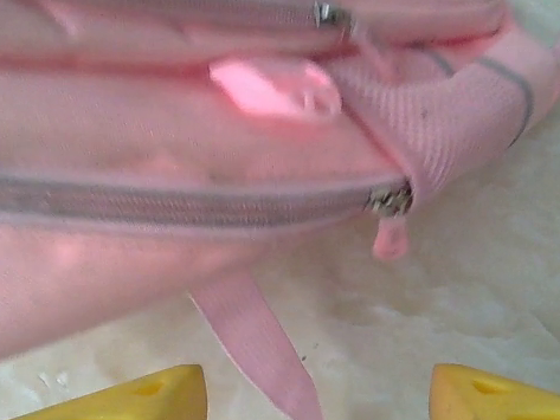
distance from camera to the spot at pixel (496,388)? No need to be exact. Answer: around 8 centimeters
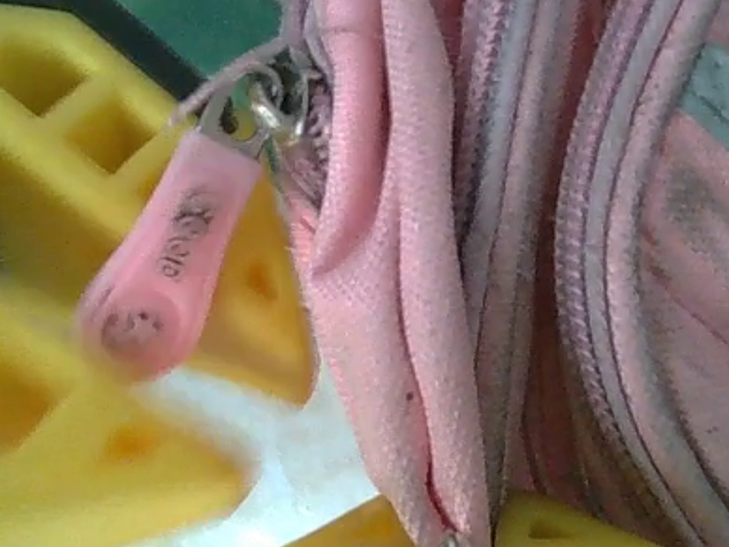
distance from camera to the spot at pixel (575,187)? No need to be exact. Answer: around 8 centimeters
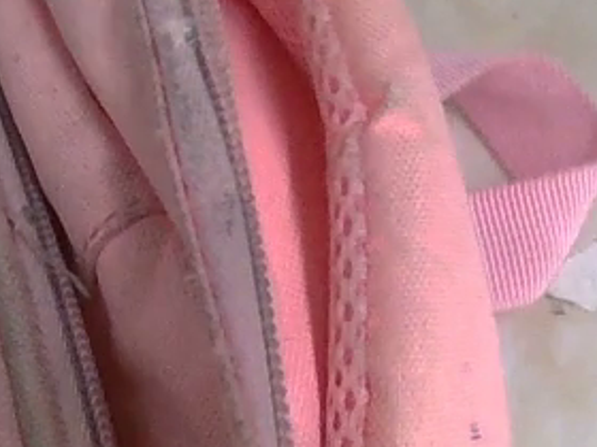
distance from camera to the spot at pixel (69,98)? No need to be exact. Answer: around 12 centimeters
